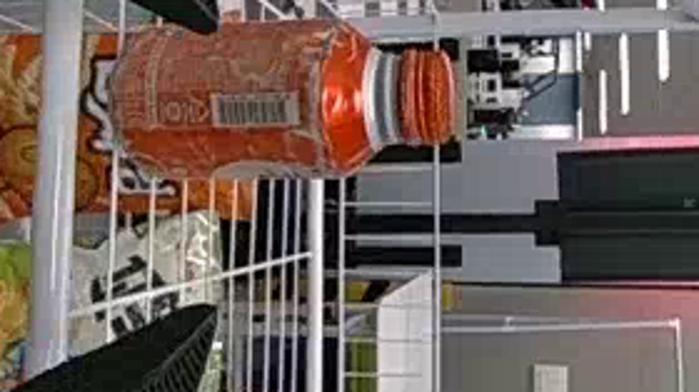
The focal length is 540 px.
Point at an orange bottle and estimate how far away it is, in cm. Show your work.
Position in the image: (270, 98)
Edges: (113, 104), (452, 94)
Span in the image = √((452 - 113)² + (104 - 94)²) = 339 px
Real span ≈ 13.1 cm
Depth = focal length · real span / span in the image = 540 · 13.1 / 339 = 20.9 cm
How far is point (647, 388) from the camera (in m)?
1.878
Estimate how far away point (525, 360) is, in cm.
198.0
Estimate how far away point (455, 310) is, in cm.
207.2
